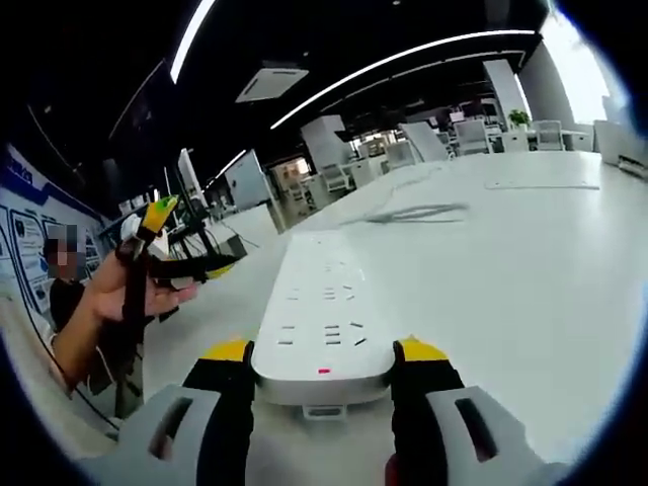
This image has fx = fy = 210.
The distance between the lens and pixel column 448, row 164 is 67.4 centimetres.
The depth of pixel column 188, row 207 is 82.8 centimetres.
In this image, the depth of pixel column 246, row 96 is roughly 264.7 centimetres.
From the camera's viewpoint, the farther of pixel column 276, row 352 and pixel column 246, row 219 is pixel column 246, row 219.
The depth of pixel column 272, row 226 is 207.6 centimetres.
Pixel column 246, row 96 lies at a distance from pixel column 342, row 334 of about 375.5 centimetres.
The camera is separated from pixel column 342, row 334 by 10.2 centimetres.
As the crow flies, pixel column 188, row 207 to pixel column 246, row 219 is 107.9 centimetres.
